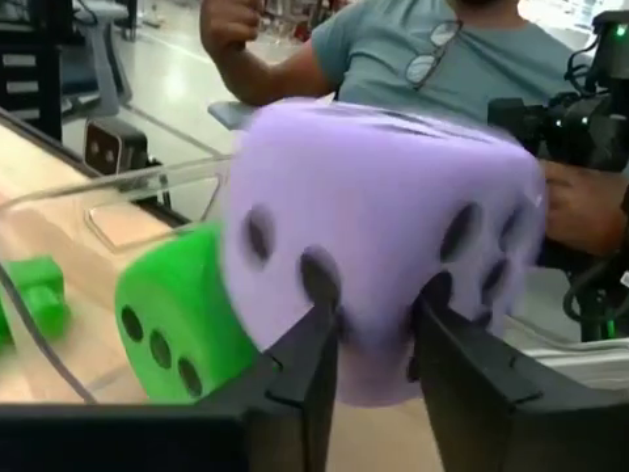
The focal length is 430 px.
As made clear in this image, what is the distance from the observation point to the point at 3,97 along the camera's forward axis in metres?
0.66

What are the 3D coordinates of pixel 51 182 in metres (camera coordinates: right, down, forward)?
(-0.218, -0.044, 0.364)

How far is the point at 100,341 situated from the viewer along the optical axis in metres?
0.24

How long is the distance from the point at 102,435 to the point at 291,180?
85 millimetres

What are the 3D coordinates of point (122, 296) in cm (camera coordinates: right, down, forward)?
(-7.6, 2.4, 17.4)

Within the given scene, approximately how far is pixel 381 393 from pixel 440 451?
30mm

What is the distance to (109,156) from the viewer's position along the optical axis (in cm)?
36.3

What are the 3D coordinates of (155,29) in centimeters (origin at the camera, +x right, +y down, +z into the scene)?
(-153.6, -200.1, 420.1)

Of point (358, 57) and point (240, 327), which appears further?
point (358, 57)

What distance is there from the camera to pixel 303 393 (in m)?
0.06

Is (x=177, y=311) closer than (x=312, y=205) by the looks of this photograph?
No

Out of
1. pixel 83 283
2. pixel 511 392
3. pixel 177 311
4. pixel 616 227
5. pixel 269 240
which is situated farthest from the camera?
pixel 616 227

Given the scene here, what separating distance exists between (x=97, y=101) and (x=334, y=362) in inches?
62.05

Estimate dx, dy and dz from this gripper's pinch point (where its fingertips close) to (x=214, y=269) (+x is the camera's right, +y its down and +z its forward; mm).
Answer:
(-53, -8, 49)

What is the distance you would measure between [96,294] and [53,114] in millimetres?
599

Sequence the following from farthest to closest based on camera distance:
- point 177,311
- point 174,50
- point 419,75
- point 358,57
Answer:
point 174,50, point 358,57, point 419,75, point 177,311

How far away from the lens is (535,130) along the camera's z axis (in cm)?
46.9

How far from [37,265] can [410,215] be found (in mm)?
226

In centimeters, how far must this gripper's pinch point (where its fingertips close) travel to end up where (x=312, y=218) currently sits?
3.0

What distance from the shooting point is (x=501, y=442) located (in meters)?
0.06

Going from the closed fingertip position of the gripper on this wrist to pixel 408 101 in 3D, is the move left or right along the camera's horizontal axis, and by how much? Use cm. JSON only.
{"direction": "right", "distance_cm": 13.3}

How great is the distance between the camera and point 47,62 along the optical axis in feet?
2.28

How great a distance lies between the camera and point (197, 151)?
2.50 metres

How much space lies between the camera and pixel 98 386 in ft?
0.72

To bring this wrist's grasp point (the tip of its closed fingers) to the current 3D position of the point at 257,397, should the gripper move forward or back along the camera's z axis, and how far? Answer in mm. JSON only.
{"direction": "back", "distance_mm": 49}

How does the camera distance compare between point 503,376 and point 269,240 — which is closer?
point 503,376

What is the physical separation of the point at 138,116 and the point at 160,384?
9.293 ft
